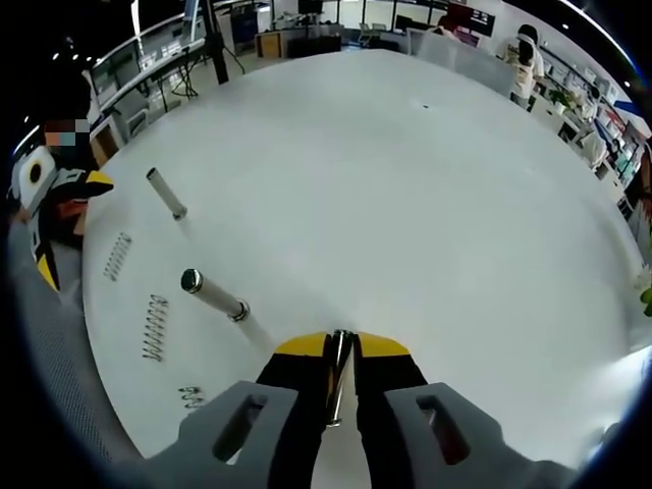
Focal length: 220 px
**Question:** What is the true 3D distance from the surface at <405, 326> to the surface at <404, 276>, in mm?
**Answer:** 35

**Question:** Which is further into the scene, the surface at <366, 221> or the surface at <405, 326>?
**Answer:** surface at <366, 221>

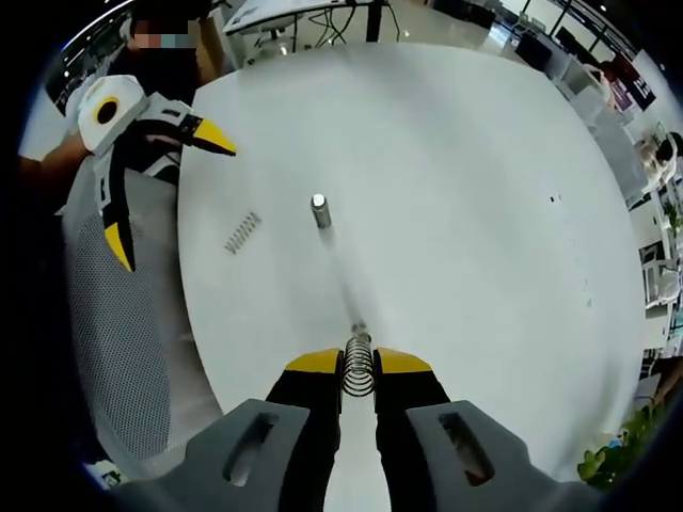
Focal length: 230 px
**Question:** What is the true 3D distance from the surface at <218, 148> to the surface at <465, 376>, in mm?
**Answer:** 345

**Question:** Which is further into the scene, the surface at <509, 174> or the surface at <218, 148>?
**Answer:** surface at <509, 174>

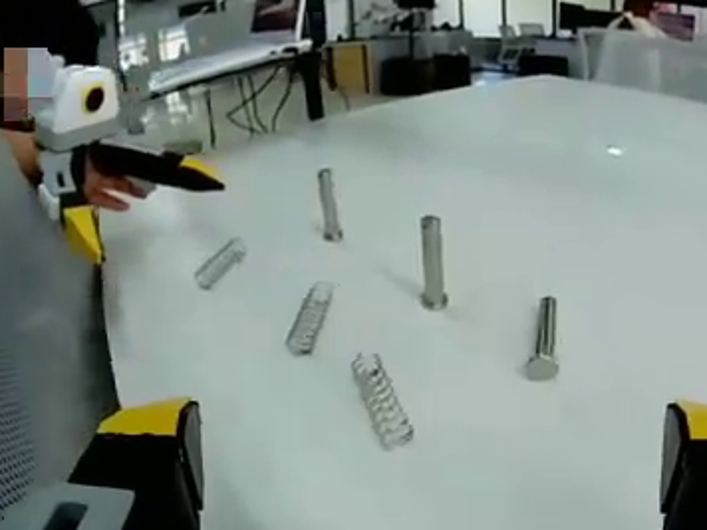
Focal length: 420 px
**Question:** What is the true 3D distance from the surface at <173, 211> to the surface at <314, 306>, in mm?
**Answer:** 263

**Question:** Which is further into the scene, the surface at <314, 306> or the surface at <418, 175>?
**Answer:** surface at <418, 175>

